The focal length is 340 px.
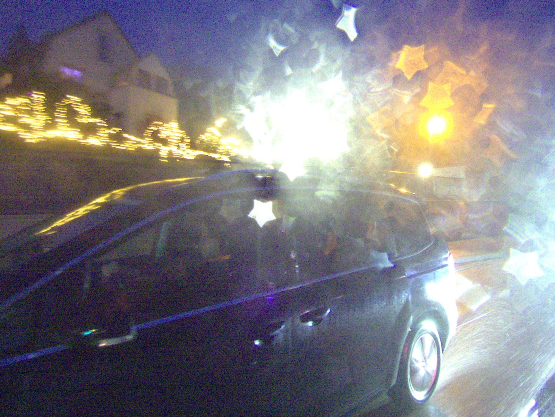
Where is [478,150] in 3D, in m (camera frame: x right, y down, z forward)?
(27.95, -7.71, 47.04)

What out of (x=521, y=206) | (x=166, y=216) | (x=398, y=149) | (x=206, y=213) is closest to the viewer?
(x=166, y=216)

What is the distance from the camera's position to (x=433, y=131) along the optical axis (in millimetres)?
14847

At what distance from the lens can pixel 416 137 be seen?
77.5 metres

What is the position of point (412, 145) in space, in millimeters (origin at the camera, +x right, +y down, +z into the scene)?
(31034, -13977, 77933)

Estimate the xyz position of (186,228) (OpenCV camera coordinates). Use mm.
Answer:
(-784, 161, 2978)

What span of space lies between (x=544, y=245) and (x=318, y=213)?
14.2 m

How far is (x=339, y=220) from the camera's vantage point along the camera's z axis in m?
2.32

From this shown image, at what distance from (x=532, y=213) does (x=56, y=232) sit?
8187 centimetres

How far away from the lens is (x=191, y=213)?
1568mm

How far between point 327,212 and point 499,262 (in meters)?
9.11

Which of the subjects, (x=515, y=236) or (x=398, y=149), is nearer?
(x=515, y=236)

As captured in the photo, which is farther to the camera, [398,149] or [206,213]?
[398,149]

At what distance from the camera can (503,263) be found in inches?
355

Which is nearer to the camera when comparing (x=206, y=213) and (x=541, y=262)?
(x=206, y=213)

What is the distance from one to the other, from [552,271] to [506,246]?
3819mm

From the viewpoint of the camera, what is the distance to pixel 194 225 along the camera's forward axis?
3.05 m

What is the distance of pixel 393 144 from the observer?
6279 centimetres

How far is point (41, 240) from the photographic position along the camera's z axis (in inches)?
94.2

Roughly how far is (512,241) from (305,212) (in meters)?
14.7

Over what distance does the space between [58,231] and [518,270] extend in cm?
928

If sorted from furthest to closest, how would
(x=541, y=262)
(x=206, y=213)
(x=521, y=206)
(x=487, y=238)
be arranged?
(x=521, y=206)
(x=487, y=238)
(x=541, y=262)
(x=206, y=213)

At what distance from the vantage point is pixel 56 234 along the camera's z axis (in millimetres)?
2393
